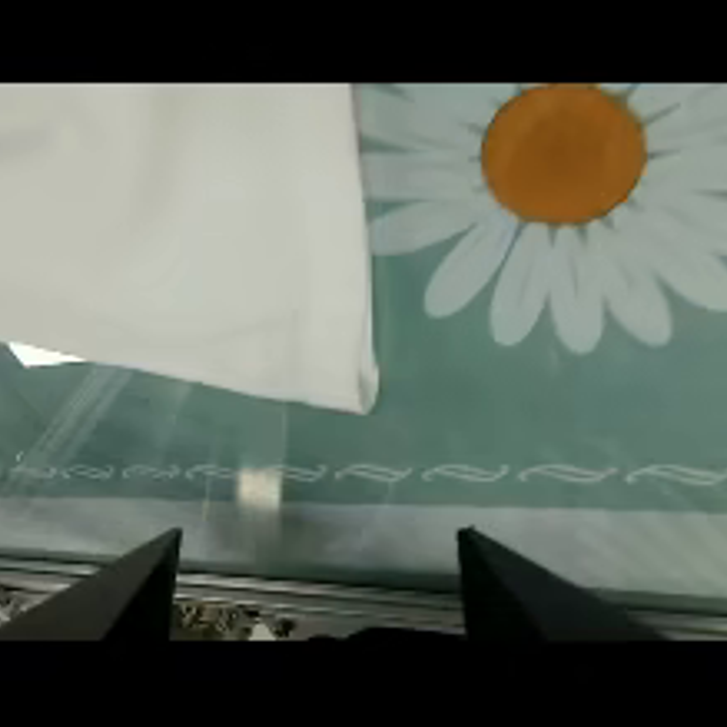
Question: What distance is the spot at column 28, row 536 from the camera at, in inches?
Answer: 17.0 inches

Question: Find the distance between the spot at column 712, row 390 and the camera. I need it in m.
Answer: 0.231 meters

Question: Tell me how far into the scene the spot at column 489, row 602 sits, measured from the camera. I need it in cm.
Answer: 17.2 centimeters

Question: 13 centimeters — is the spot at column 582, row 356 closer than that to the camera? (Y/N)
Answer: N

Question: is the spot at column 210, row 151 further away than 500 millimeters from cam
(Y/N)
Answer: N

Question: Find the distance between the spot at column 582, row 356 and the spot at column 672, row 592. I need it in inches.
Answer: 5.2 inches

